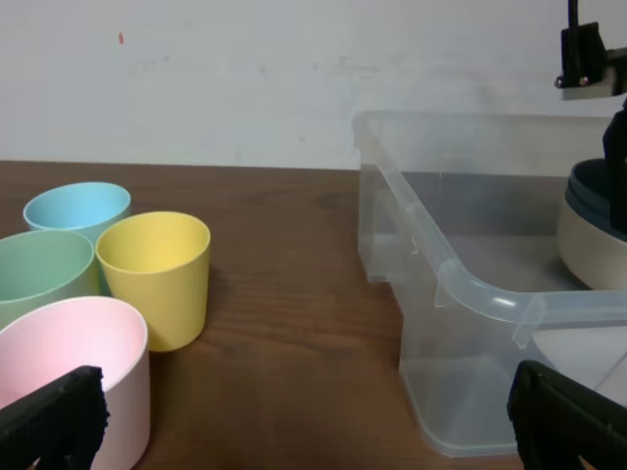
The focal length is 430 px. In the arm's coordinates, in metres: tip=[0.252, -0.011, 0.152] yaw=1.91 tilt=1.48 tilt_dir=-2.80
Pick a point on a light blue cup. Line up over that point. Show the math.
Light blue cup: at (82, 208)
Where the gripper would land: below the picture
Error right in the picture ≈ -0.179 m
Error up in the picture ≈ 0.254 m
Picture right, in the arm's axes = (cos(yaw), sin(yaw)) = (cos(1.91), sin(1.91)) = (-0.333, 0.943)
Picture up, in the arm's axes = (-sin(yaw), cos(yaw)) = (-0.943, -0.333)
Move = error right × picture right + error up × picture up = -0.179 × (-0.333, 0.943) + 0.254 × (-0.943, -0.333) = (-0.180, -0.253) m
Goal = tip + move = (0.252, -0.011) + (-0.180, -0.253) = (0.072, -0.264) m
Distance to move = √((-0.180)² + (-0.253)²) = 0.310 m
Already lined up (within 0.02 m)? 0.310 ≥ 0.02, so no
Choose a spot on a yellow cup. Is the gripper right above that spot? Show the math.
Yellow cup: at (153, 247)
Where the gripper would land: below the picture
Error right in the picture ≈ -0.108 m
Error up in the picture ≈ 0.214 m
Picture right, in the arm's axes = (cos(yaw), sin(yaw)) = (cos(1.91), sin(1.91)) = (-0.333, 0.943)
Picture up, in the arm's axes = (-sin(yaw), cos(yaw)) = (-0.943, -0.333)
Move = error right × picture right + error up × picture up = -0.108 × (-0.333, 0.943) + 0.214 × (-0.943, -0.333) = (-0.166, -0.173) m
Goal = tip + move = (0.252, -0.011) + (-0.166, -0.173) = (0.086, -0.184) m
Distance to move = √((-0.166)² + (-0.173)²) = 0.240 m
Lined up (within 0.02 m)? 0.240 ≥ 0.02, so no
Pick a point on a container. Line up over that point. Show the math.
Container: at (463, 174)
Where the gripper would land: below the picture
Error right in the picture ≈ 0.163 m
Error up in the picture ≈ 0.321 m
Picture right, in the arm's axes = (cos(yaw), sin(yaw)) = (cos(1.91), sin(1.91)) = (-0.333, 0.943)
Picture up, in the arm's axes = (-sin(yaw), cos(yaw)) = (-0.943, -0.333)
Move = error right × picture right + error up × picture up = 0.163 × (-0.333, 0.943) + 0.321 × (-0.943, -0.333) = (-0.357, 0.047) m
Goal = tip + move = (0.252, -0.011) + (-0.357, 0.047) = (-0.105, 0.036) m
Distance to move = √((-0.357)² + 0.047²) = 0.360 m
Already lined up (within 0.02 m)? 0.360 ≥ 0.02, so no
